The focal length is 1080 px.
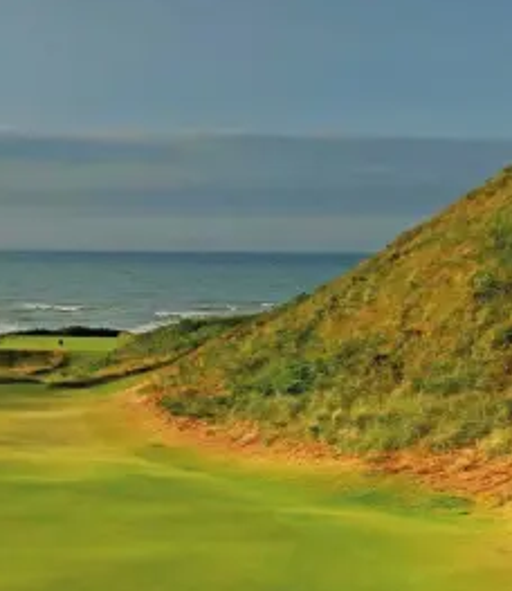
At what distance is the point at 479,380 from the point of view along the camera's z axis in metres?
26.0

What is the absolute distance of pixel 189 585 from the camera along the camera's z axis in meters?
13.0

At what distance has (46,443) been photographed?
28579 millimetres

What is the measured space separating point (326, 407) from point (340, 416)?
1.08m

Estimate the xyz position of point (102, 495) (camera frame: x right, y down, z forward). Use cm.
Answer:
(-246, 324, 1796)

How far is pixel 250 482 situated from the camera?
859 inches

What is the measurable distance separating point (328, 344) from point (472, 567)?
18729 mm

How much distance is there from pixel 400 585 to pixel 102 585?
3.54 meters

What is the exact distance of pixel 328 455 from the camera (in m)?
24.3

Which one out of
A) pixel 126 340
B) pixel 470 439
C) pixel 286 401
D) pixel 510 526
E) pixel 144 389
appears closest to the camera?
pixel 510 526

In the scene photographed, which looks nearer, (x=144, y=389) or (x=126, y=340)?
(x=144, y=389)

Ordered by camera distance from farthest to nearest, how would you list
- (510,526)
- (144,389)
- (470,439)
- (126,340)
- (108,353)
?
1. (126,340)
2. (108,353)
3. (144,389)
4. (470,439)
5. (510,526)

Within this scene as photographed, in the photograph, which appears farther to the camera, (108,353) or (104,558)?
(108,353)

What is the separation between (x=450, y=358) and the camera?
2802cm

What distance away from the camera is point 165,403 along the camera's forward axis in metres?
32.8

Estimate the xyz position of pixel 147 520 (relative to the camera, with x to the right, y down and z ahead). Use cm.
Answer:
(-158, 331, 1629)

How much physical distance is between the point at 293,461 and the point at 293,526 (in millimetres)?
8284

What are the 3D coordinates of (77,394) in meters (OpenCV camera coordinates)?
(-6.57, 3.68, 41.31)

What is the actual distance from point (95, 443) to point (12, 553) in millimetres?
14231

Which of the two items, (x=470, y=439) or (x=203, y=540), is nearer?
(x=203, y=540)

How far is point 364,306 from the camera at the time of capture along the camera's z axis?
1357 inches

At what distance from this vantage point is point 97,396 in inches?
1576

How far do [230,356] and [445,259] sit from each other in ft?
25.3
